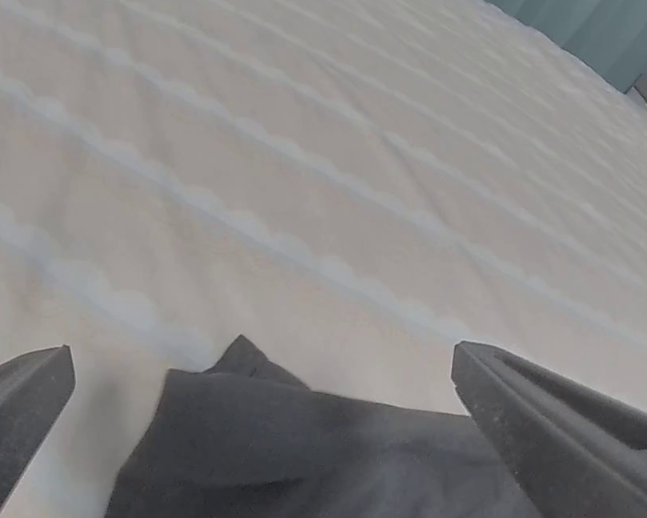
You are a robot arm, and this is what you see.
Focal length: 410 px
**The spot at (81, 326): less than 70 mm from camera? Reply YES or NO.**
NO

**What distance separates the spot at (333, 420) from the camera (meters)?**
0.186 m

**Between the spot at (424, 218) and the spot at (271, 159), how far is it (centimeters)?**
11.9 cm

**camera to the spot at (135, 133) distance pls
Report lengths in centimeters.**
22.5 cm

